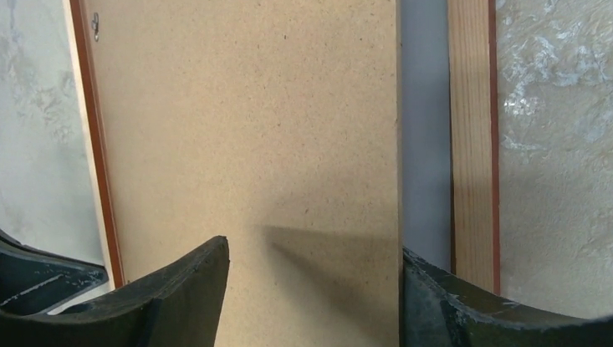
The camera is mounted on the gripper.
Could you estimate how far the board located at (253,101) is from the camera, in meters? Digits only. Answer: 0.163
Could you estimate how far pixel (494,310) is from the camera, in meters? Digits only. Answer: 0.070
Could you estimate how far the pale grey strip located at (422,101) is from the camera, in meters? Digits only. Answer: 0.166
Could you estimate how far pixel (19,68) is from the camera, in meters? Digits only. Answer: 0.441
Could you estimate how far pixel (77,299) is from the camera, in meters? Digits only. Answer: 0.390
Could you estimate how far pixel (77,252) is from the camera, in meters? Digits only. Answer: 0.422
